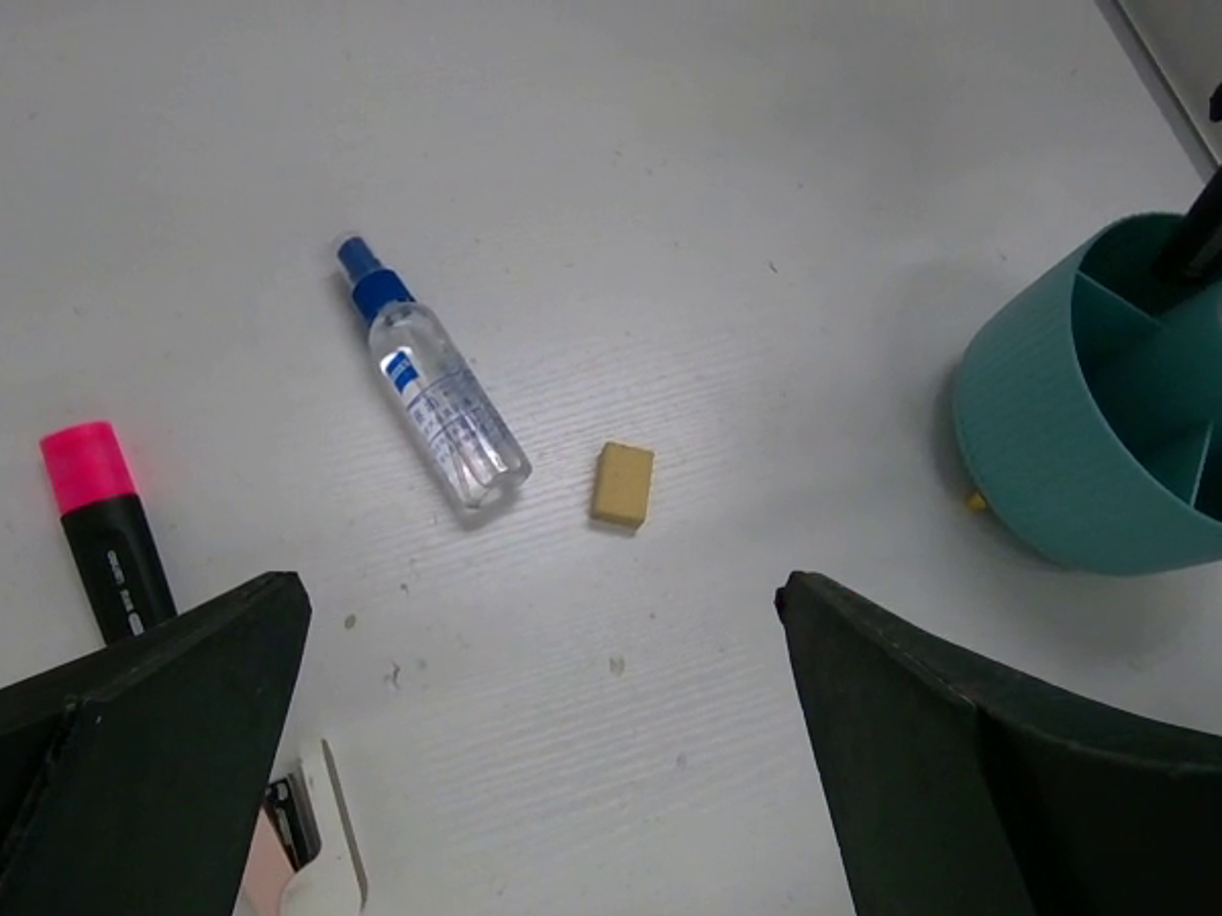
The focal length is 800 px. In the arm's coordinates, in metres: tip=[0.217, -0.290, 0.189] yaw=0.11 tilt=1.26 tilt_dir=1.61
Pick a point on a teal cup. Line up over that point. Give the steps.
Teal cup: at (1137, 484)
Where the gripper would land: (465, 701)
Gap right in the picture ≈ 0.243 m
Gap up in the picture ≈ 0.074 m
Picture right, in the arm's axes = (cos(yaw), sin(yaw)) = (cos(0.11), sin(0.11)) = (0.994, 0.110)
Picture up, in the arm's axes = (-sin(yaw), cos(yaw)) = (-0.110, 0.994)
Move = gap right · picture right + gap up · picture up = 0.243 · (0.994, 0.110) + 0.074 · (-0.110, 0.994) = (0.233, 0.100) m
New position = tip + move = (0.217, -0.290) + (0.233, 0.100) = (0.450, -0.190) m
Length of the move = √(0.233² + 0.100²) = 0.254 m
Lined up before moving (within 0.02 m)? 0.254 ≥ 0.02, so no
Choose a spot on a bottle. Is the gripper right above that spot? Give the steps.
Bottle: at (468, 443)
Where the gripper would land: (465, 701)
Gap right in the picture ≈ -0.006 m
Gap up in the picture ≈ 0.095 m
Picture right, in the arm's axes = (cos(yaw), sin(yaw)) = (cos(0.11), sin(0.11)) = (0.994, 0.110)
Picture up, in the arm's axes = (-sin(yaw), cos(yaw)) = (-0.110, 0.994)
Move = gap right · picture right + gap up · picture up = -0.006 · (0.994, 0.110) + 0.095 · (-0.110, 0.994) = (-0.016, 0.094) m
New position = tip + move = (0.217, -0.290) + (-0.016, 0.094) = (0.201, -0.196) m
Length of the move = √((-0.016)² + 0.094²) = 0.095 m
Lined up (within 0.02 m)? 0.095 ≥ 0.02, so no
